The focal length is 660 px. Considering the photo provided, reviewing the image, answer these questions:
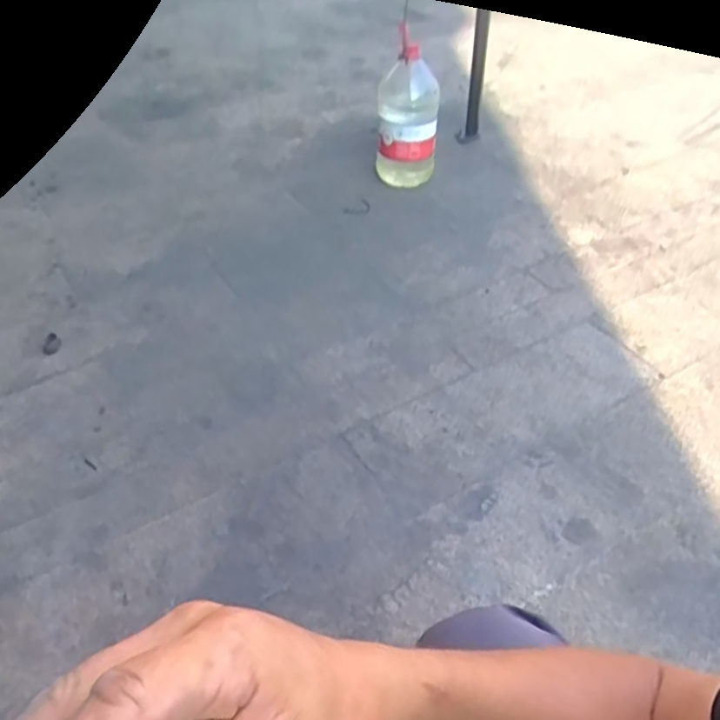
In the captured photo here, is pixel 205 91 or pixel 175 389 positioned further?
pixel 205 91

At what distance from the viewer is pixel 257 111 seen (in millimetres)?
1871

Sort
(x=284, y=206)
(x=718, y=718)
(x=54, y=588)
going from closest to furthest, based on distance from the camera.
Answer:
(x=718, y=718) → (x=54, y=588) → (x=284, y=206)

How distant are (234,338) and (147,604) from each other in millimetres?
509

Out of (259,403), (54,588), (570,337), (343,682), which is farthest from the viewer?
(570,337)

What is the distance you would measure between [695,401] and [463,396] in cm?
41.1

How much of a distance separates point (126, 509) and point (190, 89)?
1.409m

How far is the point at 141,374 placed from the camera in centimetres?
117.5

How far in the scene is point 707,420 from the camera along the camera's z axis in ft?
3.659

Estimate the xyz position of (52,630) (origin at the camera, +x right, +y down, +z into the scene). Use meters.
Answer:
(-0.405, 0.355, 0.867)

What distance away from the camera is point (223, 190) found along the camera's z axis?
5.215 ft

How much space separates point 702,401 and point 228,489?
32.46 inches

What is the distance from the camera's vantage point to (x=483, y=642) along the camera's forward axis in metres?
0.567

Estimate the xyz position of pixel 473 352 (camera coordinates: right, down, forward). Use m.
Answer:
(0.213, -0.014, 1.237)

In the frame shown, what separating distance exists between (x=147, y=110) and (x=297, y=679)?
1.903 meters

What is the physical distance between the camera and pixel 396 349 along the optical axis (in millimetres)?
1224

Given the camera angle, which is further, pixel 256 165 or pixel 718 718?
pixel 256 165

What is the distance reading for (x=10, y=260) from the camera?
1.399 meters

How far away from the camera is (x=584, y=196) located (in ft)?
5.000

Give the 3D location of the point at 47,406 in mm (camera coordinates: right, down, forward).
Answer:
(-536, 80, 1130)

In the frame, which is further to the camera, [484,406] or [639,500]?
[484,406]

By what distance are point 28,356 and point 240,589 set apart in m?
0.632

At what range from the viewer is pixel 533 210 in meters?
1.497
